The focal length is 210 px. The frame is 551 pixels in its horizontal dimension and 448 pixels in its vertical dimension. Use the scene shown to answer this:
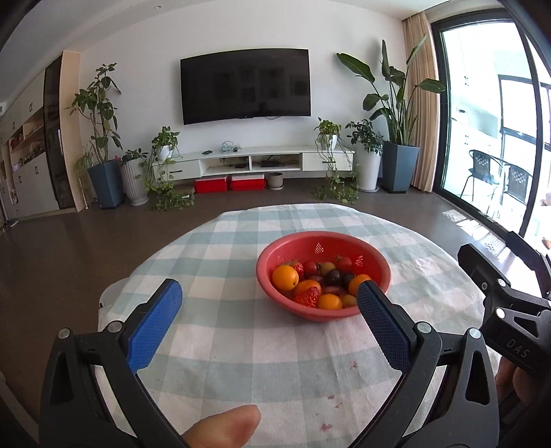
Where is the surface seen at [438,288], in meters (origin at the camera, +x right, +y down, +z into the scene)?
(0.331, 0.132, 0.301)

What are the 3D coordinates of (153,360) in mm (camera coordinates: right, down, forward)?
(-160, 193, 216)

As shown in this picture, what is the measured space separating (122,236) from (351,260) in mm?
1804

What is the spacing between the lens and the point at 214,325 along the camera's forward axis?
0.283m

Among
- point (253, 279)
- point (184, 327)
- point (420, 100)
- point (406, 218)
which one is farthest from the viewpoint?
point (420, 100)

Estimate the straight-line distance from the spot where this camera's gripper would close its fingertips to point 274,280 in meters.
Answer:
0.191

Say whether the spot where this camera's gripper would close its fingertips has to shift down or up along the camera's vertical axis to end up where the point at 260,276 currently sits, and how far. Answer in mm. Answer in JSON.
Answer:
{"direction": "down", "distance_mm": 43}

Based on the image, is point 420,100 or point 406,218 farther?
point 420,100

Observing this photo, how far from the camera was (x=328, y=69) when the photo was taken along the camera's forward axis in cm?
182.1

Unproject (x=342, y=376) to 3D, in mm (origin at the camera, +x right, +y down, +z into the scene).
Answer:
(91, 193, 200)

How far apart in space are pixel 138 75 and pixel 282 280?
268.5 centimetres

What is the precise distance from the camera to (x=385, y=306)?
7.8 cm

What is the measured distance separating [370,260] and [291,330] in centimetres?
17.2

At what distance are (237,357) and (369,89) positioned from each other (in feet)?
8.760

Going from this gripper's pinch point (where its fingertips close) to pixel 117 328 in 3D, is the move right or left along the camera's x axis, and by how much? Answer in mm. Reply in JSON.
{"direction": "left", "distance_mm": 58}

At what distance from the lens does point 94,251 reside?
1.307 m

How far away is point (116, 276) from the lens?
108.4 cm

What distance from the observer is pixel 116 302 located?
0.999 feet

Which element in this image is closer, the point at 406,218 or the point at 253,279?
the point at 253,279

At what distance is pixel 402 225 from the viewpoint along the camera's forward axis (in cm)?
149.6

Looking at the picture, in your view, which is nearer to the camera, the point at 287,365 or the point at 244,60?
the point at 287,365

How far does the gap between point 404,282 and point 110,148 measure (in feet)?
9.549

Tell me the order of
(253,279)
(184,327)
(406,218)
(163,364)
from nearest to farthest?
(163,364) → (184,327) → (253,279) → (406,218)

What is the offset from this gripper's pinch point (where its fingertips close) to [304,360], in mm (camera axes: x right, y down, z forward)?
(46, 144, 97)

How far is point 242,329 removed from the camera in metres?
0.278

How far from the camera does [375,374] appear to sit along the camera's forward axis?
192 millimetres

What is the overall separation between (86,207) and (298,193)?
2803 mm
